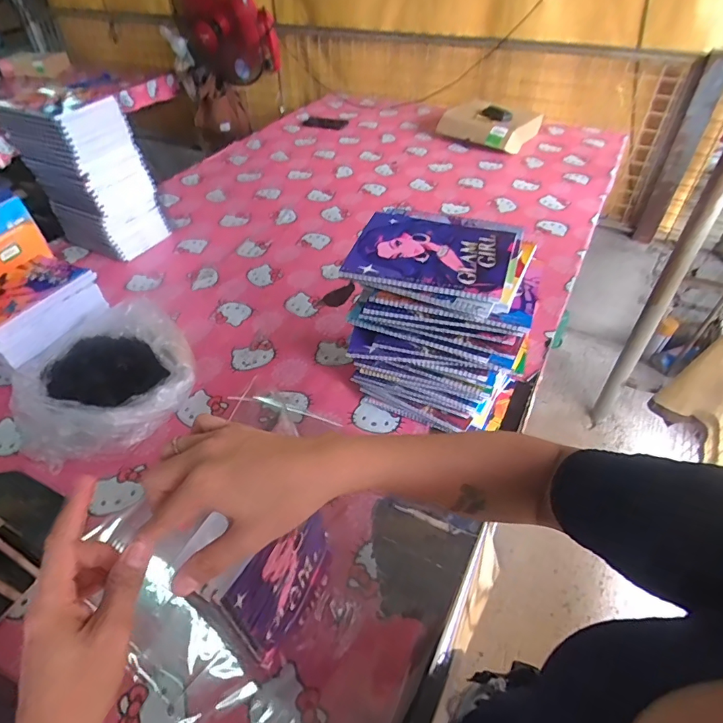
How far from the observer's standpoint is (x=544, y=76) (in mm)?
1819

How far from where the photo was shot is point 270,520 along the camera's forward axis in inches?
11.59

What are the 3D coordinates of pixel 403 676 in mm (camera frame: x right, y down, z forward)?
(48, 358, 522)

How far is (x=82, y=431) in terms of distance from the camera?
69.4cm

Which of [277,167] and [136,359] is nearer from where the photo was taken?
[136,359]

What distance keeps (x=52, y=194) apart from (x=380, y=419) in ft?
3.197

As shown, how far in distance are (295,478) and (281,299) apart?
29.10 inches

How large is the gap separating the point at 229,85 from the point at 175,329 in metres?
2.101

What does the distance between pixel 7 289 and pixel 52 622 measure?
771 millimetres

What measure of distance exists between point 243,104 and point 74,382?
2194 mm

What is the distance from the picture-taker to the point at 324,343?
880 millimetres

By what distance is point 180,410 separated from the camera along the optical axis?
0.795m

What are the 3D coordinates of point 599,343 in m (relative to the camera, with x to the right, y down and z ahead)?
(1.185, -0.089, 2.289)

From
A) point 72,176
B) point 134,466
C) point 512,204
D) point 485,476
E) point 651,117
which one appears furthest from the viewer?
point 651,117

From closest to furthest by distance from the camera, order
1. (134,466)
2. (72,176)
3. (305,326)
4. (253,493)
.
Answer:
(253,493)
(134,466)
(305,326)
(72,176)

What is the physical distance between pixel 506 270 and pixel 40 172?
42.94 inches

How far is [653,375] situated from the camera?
218.5cm

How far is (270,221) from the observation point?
126.6cm

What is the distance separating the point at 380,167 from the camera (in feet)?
4.976

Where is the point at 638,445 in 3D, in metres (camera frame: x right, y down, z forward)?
(1.126, 0.343, 1.868)

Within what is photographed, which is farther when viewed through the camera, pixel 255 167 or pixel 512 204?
pixel 255 167

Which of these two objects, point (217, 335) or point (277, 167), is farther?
point (277, 167)

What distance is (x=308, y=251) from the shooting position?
115.2 cm
